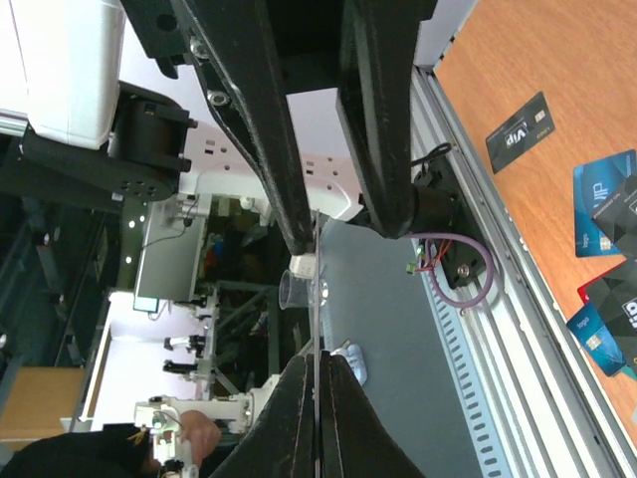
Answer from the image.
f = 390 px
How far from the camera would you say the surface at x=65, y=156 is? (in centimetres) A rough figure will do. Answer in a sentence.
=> The distance between the lens and the surface at x=65, y=156 is 34 centimetres.
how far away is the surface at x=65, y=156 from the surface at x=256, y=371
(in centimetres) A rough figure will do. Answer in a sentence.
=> The surface at x=65, y=156 lies at a distance from the surface at x=256, y=371 of about 331 centimetres.
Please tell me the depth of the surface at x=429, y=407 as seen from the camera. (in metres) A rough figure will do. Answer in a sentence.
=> In camera coordinates, the surface at x=429, y=407 has a depth of 0.51 metres.
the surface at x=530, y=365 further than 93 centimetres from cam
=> No
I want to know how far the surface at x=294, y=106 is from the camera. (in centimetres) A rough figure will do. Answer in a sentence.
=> The surface at x=294, y=106 sits 73 centimetres from the camera.
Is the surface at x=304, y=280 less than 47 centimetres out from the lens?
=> No
